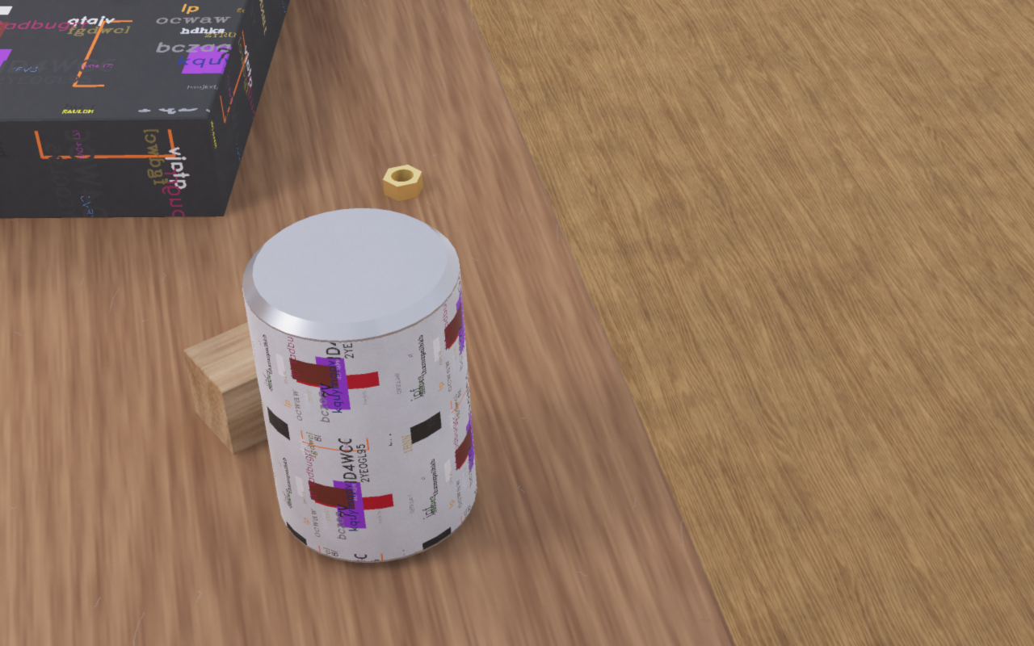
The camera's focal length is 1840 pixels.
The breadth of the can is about 2.8 inches.
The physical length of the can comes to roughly 5.0 inches.
